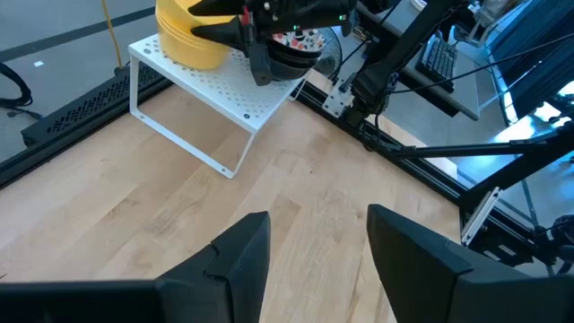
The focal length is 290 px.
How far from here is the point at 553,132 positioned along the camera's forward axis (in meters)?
0.578

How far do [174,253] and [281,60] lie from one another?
1.032ft

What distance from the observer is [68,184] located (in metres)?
0.393

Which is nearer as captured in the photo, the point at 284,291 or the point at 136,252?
the point at 136,252

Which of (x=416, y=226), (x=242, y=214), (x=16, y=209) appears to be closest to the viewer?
(x=416, y=226)

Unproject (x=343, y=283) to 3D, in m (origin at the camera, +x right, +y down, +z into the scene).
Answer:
(0.090, 0.196, 0.477)

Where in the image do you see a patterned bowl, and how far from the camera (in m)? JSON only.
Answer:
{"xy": [300, 42], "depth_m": 0.438}

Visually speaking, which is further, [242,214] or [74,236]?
[242,214]

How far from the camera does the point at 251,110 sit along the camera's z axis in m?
0.428

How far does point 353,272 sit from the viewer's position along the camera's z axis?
49.8 centimetres

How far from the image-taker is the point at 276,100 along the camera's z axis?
1.537 ft

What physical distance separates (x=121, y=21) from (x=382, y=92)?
6.485ft

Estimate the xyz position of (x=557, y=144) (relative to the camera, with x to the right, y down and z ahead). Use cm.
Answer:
(53.6, -4.1, 57.5)

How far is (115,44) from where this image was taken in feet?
5.578

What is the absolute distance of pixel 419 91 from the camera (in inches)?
41.60

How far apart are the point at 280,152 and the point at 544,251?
745 millimetres

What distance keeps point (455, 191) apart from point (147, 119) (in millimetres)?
747

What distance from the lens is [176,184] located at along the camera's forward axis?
1.511 feet
